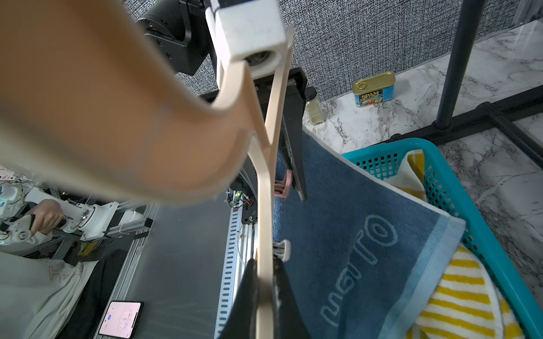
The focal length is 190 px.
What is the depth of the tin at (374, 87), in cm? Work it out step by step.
True size ≈ 6.7 cm
Edges: (372, 77), (378, 102)
Size in the image = √((378 − 372)² + (102 − 77)²) = 26 px
Depth = focal length × true size ÷ size in the image = 190 × 6.7 ÷ 26 = 49.0 cm
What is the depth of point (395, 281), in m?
0.267
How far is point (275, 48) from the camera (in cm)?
9.0
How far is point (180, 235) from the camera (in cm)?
63.3
